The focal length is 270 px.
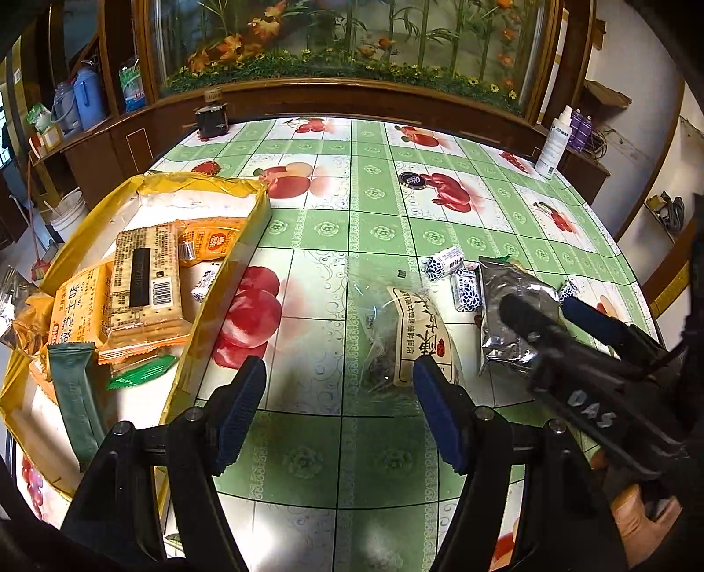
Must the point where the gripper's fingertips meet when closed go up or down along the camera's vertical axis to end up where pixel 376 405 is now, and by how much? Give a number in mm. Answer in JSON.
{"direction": "down", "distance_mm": 37}

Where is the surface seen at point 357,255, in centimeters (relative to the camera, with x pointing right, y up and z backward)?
(1.6, 2.8, -22.9)

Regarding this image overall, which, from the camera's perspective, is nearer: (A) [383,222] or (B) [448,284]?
(B) [448,284]

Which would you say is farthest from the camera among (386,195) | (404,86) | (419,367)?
(404,86)

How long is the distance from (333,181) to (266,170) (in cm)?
8.9

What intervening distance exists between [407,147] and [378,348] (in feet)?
1.21

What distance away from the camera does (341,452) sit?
13.6cm

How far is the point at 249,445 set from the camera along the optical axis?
13.4 cm

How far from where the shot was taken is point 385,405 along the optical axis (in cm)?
15.4

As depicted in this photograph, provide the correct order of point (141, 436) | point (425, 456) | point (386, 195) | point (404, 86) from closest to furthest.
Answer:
point (141, 436)
point (425, 456)
point (386, 195)
point (404, 86)

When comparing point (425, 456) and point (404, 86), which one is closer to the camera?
point (425, 456)

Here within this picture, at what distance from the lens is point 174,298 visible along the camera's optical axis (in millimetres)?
153

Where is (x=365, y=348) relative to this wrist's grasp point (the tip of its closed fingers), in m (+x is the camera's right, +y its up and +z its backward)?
(0.018, -0.005, -0.047)

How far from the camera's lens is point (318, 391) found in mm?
158

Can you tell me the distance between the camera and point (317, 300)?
0.654ft

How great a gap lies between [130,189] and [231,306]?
20.4 cm

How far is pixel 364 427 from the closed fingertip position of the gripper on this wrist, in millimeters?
52

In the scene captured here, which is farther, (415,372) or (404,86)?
(404,86)

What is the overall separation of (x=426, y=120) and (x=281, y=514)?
1278 millimetres

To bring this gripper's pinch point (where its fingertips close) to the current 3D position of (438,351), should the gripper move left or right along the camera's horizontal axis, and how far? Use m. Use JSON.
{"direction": "right", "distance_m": 0.056}

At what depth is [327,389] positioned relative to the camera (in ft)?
0.52

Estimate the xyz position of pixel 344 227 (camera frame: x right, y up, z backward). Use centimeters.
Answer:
(0.6, 5.7, -25.0)

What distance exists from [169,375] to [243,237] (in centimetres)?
11.3

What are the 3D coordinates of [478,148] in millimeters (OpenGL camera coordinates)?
(272, 272, -426)

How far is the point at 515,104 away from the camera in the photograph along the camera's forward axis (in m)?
0.86

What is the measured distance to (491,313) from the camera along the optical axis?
169mm

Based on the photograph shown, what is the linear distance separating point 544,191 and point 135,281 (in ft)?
1.92
